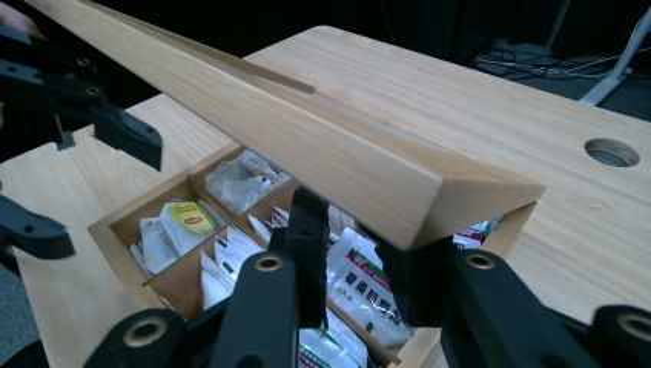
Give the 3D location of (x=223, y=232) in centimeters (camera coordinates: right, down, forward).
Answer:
(-7.0, 3.3, 22.9)

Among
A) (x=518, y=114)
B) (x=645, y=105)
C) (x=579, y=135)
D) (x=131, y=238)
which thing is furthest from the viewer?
(x=645, y=105)

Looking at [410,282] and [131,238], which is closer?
[410,282]

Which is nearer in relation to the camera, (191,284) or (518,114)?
(191,284)

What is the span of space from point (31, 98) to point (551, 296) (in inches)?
14.01

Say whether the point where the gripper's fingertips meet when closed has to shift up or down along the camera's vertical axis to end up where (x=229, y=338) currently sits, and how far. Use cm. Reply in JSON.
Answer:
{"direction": "down", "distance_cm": 1.8}

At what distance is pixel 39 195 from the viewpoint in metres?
0.384

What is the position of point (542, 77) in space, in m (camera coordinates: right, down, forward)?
(1.195, -0.584, 1.818)

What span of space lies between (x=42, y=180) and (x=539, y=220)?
55.4cm

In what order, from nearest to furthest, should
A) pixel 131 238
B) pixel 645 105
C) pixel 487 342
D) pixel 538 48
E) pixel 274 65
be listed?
pixel 487 342
pixel 131 238
pixel 274 65
pixel 645 105
pixel 538 48

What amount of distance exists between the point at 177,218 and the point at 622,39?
253.0cm

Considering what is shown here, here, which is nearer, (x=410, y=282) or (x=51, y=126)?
(x=410, y=282)

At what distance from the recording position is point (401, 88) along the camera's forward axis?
1.605 ft

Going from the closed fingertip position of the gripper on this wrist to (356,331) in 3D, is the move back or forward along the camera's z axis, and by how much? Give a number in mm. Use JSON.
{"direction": "forward", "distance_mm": 68}

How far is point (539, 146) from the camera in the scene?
0.378m

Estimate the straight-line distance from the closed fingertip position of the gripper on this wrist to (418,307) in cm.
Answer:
4.4

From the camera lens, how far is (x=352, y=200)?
0.063 metres

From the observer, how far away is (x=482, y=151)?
1.245 ft

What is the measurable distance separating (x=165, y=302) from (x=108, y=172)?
0.276 m

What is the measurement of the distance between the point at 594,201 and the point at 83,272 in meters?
0.484

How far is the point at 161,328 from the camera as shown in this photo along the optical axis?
5.6cm

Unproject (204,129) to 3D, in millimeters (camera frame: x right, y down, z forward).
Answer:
(-162, -73, 449)

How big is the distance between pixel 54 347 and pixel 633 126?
0.617 m

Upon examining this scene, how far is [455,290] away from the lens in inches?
2.74

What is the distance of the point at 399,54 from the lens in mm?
567

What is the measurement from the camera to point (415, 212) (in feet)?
0.181

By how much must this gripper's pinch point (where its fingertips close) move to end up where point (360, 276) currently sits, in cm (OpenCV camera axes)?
(1.2, 5.0, 8.9)
